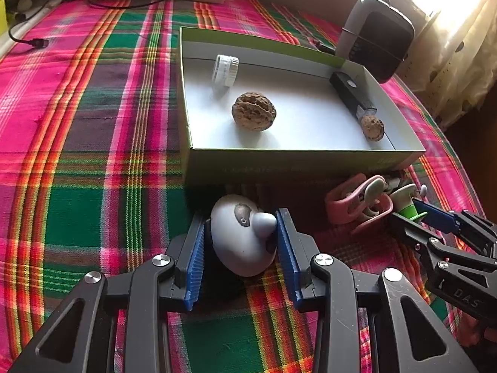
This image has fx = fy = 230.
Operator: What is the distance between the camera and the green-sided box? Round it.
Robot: about 13cm
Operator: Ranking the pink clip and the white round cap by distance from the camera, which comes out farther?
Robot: the white round cap
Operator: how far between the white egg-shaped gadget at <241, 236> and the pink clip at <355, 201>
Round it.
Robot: about 8cm
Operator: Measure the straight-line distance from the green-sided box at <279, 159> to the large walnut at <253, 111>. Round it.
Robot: about 4cm
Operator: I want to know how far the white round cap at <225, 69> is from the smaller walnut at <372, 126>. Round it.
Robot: about 15cm
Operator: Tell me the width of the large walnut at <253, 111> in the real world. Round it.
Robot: about 3cm
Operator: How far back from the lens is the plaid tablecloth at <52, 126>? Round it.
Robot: about 13cm
